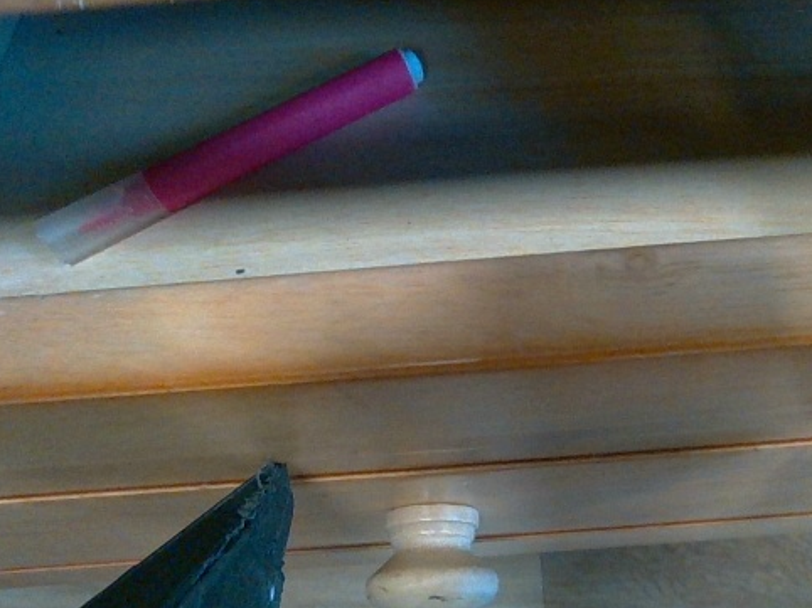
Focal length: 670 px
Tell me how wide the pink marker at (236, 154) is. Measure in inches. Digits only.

0.6

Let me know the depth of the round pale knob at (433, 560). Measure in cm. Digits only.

11.5

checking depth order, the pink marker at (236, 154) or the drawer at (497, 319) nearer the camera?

drawer

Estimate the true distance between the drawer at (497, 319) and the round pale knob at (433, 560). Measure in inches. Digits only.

2.3

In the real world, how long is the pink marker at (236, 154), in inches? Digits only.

4.9

